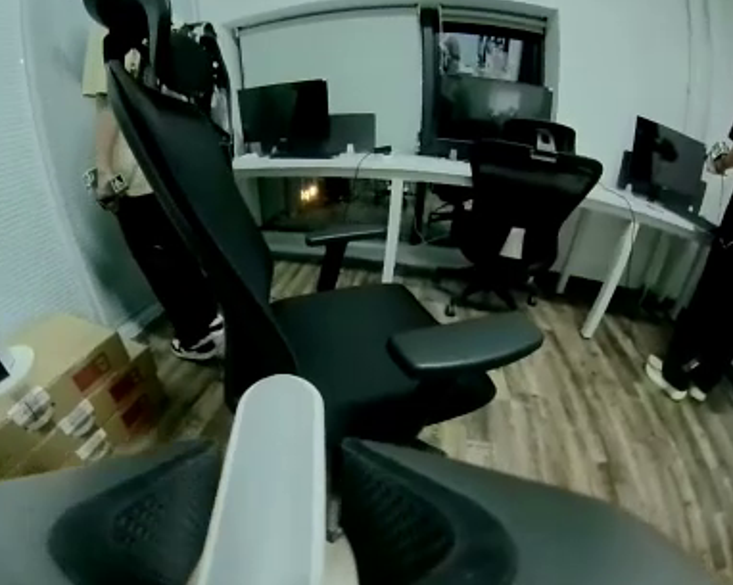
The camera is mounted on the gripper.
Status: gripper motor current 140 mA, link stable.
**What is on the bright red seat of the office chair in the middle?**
The seat is black, not red, and it looks empty.

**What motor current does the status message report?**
140 mA

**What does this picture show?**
It shows a room with black office chairs, white desks with monitors, cardboard boxes and two partly visible people, seen from behind a gripper.

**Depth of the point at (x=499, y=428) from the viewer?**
1.03 meters

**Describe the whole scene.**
This is an office-like room with wood-look flooring, white desks holding dark monitors, and black office chairs. Two people are partly visible, one on the left and one at the right edge. Cardboard boxes are stacked at the lower left, and parts of a gripper fill the bottom of the view.

